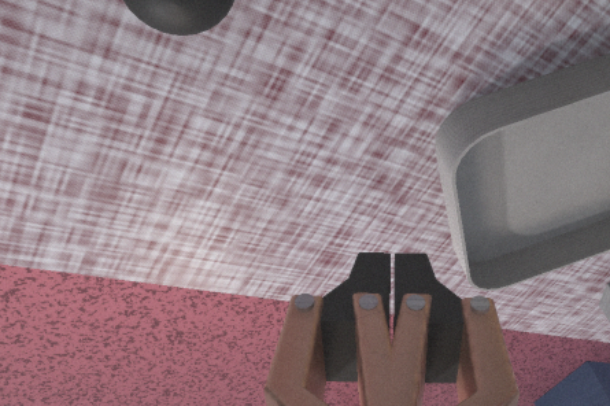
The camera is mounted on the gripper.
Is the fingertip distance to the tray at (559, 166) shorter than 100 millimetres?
nope

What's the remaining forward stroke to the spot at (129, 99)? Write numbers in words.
one hundred one millimetres

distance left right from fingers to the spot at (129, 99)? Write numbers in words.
one hundred fourteen millimetres to the left

